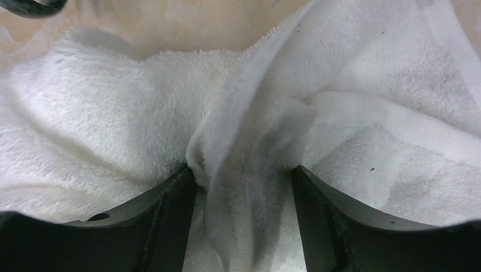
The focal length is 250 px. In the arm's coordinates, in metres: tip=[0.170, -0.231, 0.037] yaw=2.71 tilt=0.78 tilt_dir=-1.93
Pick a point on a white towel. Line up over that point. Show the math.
White towel: at (346, 98)
Where the gripper would land: (244, 167)
Gap right in the image ~ 0.061 m
Gap up in the image ~ 0.042 m
Image right, in the arm's axes = (cos(yaw), sin(yaw)) = (cos(2.71), sin(2.71)) = (-0.908, 0.418)
Image up, in the arm's axes = (-sin(yaw), cos(yaw)) = (-0.418, -0.908)
Move = gap right * image right + gap up * image up = 0.061 * (-0.908, 0.418) + 0.042 * (-0.418, -0.908) = (-0.073, -0.013) m
Goal = tip + move = (0.170, -0.231) + (-0.073, -0.013) = (0.097, -0.244) m
Length of the move = sqrt((-0.073)**2 + (-0.013)**2) = 0.074 m
Lined up before the move (within 0.02 m)? 0.074 >= 0.02, so no
